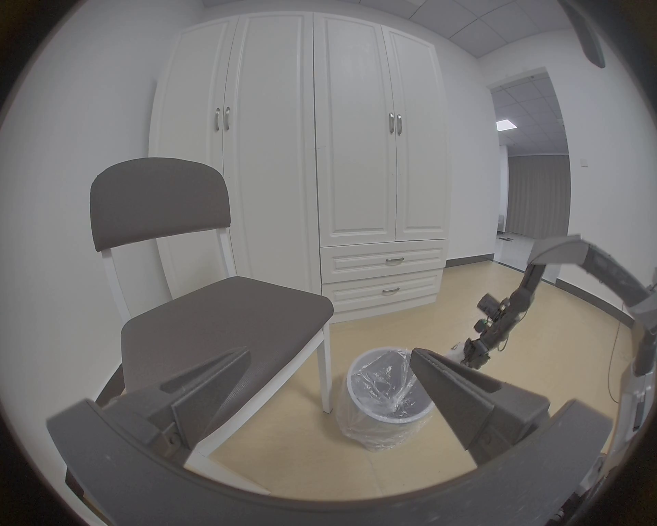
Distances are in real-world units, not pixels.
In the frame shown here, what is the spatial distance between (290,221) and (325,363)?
58.1cm

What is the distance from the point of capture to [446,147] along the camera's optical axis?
2.570ft

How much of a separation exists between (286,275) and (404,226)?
65.0 cm

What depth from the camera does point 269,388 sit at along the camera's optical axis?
0.764 ft

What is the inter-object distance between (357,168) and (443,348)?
3.069ft

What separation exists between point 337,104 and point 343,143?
0.642 ft

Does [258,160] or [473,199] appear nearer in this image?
[258,160]

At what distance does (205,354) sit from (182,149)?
0.846m

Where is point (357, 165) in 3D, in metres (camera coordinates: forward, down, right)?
(0.740, -0.444, 0.137)

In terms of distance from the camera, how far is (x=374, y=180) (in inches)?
30.61

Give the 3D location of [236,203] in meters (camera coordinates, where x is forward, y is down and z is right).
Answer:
(0.686, -0.256, -0.386)

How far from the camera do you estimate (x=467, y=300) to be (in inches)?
42.19

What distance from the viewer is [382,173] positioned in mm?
773

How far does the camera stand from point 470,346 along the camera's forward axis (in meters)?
0.409

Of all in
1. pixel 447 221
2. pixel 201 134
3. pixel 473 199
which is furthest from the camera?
pixel 473 199

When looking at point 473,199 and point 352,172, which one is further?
point 473,199

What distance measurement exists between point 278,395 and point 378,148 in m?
1.128

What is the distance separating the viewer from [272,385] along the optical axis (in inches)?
9.44

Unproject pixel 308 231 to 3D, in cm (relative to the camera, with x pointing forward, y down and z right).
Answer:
(78.9, -14.4, -8.4)

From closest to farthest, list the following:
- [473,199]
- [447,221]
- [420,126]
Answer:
1. [420,126]
2. [447,221]
3. [473,199]

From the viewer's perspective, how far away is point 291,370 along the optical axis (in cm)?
28.1

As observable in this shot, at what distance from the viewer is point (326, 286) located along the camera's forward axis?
0.890 m

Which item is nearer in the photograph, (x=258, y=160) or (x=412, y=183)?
(x=258, y=160)
